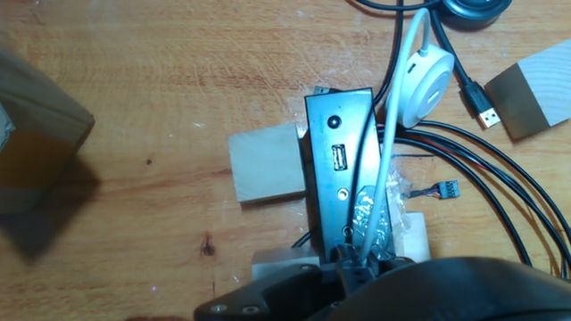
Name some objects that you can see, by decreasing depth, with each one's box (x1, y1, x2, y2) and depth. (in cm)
- black USB cable: [430, 10, 501, 128], 31.5 cm
- cardboard box: [0, 48, 94, 214], 28.3 cm
- wooden block: [228, 123, 305, 202], 27.7 cm
- wooden block: [485, 40, 571, 139], 27.6 cm
- wooden block: [252, 246, 320, 281], 26.3 cm

